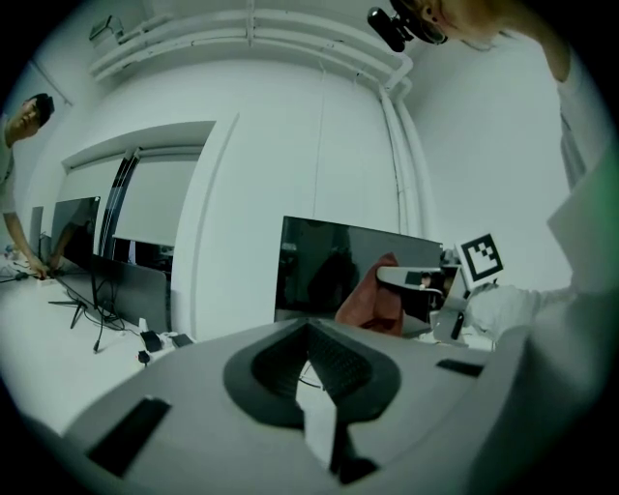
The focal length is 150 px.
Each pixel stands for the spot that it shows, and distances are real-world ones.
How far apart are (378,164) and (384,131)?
383mm

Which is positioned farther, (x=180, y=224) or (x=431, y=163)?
(x=431, y=163)

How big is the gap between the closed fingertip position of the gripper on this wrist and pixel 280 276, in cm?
26.0

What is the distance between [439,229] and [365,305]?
0.894 m

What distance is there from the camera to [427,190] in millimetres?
750

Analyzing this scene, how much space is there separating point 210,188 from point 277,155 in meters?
0.345

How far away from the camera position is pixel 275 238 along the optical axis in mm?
592

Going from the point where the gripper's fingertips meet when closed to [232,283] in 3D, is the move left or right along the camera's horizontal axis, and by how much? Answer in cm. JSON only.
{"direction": "left", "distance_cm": 31.0}

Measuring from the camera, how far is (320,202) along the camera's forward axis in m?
0.658

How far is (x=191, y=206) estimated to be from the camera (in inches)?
19.46

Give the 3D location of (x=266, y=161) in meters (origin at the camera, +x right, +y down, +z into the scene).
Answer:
(-0.199, -0.405, 0.615)

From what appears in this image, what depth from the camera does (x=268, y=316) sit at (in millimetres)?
551

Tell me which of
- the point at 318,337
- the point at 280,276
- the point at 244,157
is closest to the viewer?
the point at 318,337

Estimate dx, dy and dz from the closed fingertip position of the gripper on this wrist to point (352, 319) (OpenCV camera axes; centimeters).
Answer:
(6.4, 6.6, 11.3)

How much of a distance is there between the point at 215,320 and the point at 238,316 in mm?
101

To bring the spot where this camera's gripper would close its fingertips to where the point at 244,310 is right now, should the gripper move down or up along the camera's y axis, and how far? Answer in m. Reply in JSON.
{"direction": "down", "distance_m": 0.199}

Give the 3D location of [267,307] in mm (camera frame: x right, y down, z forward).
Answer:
(-167, 243, 554)

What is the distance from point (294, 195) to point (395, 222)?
0.578m

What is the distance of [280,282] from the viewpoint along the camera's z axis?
35.7cm

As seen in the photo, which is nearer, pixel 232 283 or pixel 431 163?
pixel 232 283

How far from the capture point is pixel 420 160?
78.8cm

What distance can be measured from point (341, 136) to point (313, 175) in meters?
0.364

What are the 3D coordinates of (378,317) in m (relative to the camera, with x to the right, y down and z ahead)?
(0.116, 0.117, 0.217)

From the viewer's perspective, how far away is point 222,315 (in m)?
0.507

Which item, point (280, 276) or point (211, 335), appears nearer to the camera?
point (280, 276)

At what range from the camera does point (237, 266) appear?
0.544 meters

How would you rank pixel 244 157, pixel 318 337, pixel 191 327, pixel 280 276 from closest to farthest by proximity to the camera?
pixel 318 337 → pixel 280 276 → pixel 191 327 → pixel 244 157
